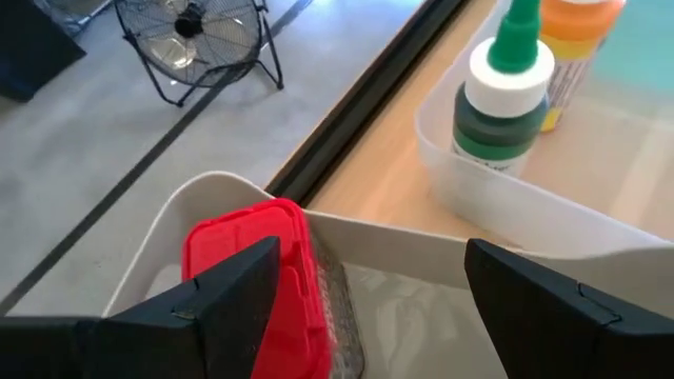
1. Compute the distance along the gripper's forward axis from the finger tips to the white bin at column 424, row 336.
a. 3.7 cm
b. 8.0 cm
a. 3.7 cm
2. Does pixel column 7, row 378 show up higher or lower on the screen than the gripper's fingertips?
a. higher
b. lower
b. lower
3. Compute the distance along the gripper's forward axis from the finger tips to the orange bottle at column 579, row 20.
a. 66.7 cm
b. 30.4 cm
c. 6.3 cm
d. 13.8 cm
c. 6.3 cm
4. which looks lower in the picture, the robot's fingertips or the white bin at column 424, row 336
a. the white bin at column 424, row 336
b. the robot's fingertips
a. the white bin at column 424, row 336
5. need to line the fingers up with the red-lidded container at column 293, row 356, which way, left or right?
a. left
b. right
a. left
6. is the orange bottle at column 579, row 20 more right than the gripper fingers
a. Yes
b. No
a. Yes
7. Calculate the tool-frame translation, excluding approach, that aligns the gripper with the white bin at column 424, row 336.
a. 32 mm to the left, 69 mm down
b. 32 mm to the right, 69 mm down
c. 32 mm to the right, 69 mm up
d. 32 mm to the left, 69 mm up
b. 32 mm to the right, 69 mm down
